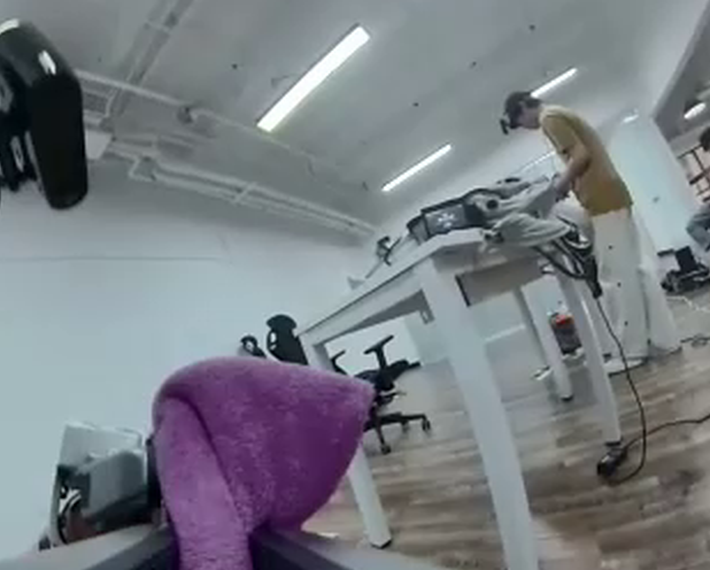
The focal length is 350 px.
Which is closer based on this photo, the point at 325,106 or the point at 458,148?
the point at 325,106

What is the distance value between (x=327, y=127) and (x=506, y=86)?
2655mm

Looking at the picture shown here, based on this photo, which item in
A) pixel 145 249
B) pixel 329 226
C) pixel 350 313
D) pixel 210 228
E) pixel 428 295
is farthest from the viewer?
pixel 329 226

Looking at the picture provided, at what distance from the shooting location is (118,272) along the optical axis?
2.342 m

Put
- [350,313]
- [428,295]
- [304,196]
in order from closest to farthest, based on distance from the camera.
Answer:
[428,295]
[350,313]
[304,196]

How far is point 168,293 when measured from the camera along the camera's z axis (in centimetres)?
265.7

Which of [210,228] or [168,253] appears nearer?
[168,253]

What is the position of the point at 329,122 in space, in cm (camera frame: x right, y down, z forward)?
(-23.0, -203.2, 441.6)

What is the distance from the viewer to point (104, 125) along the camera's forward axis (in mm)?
2084

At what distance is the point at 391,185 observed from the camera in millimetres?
5454

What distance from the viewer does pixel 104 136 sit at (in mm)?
2052

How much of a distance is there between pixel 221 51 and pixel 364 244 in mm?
4035

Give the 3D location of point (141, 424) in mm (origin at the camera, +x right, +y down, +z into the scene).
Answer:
(-1415, 937, 1933)

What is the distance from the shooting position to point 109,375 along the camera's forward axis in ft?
6.224

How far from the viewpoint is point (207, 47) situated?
103.62 inches

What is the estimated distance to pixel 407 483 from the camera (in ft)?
4.541

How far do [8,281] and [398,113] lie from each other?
4936 millimetres

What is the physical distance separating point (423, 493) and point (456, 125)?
542.6 cm

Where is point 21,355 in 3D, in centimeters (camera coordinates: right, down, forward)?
(-200.0, 35.9, 145.8)

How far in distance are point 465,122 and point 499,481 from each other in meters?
5.663

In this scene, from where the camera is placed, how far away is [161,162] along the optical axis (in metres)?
2.587

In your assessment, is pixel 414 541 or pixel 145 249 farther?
pixel 145 249

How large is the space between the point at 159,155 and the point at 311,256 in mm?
2517
